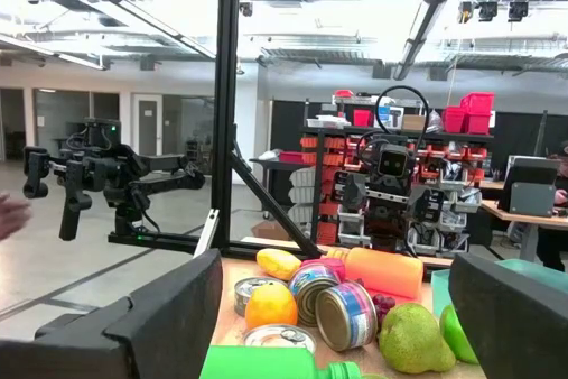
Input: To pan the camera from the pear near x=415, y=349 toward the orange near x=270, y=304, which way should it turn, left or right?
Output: left
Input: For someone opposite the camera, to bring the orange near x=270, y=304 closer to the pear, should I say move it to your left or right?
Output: left
